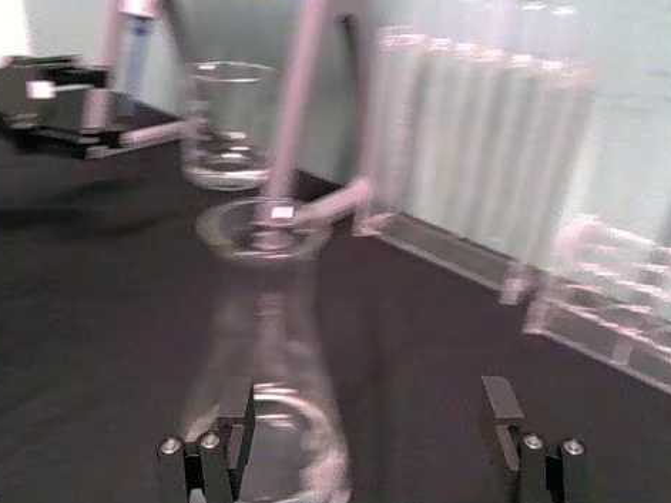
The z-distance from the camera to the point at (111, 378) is 35 centimetres.
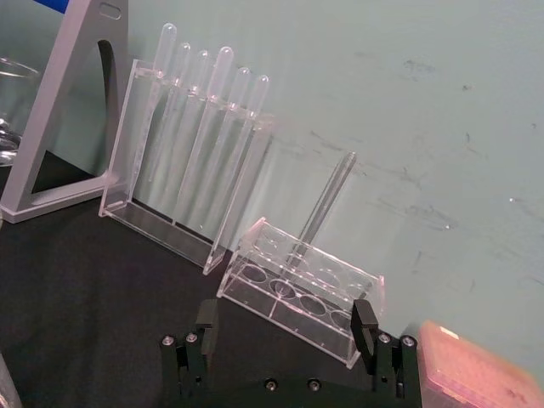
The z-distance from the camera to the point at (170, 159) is 43 centimetres.
